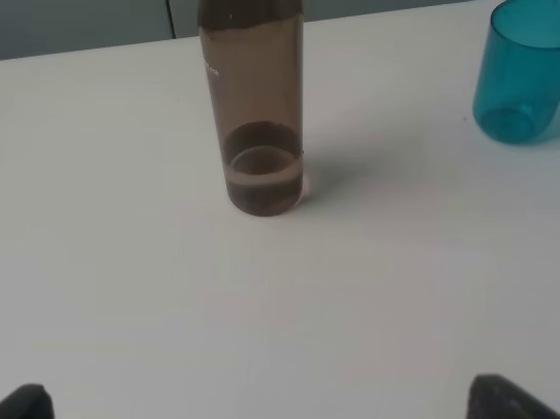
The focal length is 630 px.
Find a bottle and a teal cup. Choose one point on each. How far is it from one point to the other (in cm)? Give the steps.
Bottle: pixel (255, 115), depth ≈ 40.8 cm
Teal cup: pixel (522, 69), depth ≈ 44.8 cm
Difference in the image plane ≈ 19.4 cm
Depth difference = 44.8 − 40.8 = 4.0 cm
Straight-line distance = √(difference in the image plane² + depth difference²) = √(19.4² + 4.0²) = 19.8 cm
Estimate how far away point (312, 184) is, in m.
0.495
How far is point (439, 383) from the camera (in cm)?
38.1
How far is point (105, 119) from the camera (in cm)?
56.9
